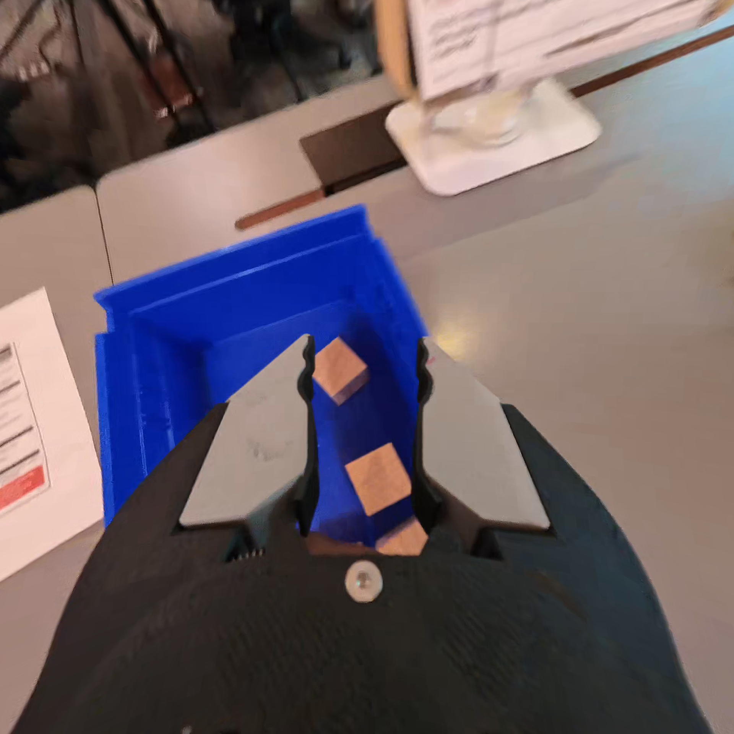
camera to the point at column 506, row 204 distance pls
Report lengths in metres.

It's 0.355 metres away.

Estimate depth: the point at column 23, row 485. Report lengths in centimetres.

About 28.6 centimetres.

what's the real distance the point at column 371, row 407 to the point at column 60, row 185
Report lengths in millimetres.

Just about 2123 millimetres.

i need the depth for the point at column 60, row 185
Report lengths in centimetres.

About 149.2 centimetres from the camera.

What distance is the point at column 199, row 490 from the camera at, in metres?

Looks like 0.068 metres.

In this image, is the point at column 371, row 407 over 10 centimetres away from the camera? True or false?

true

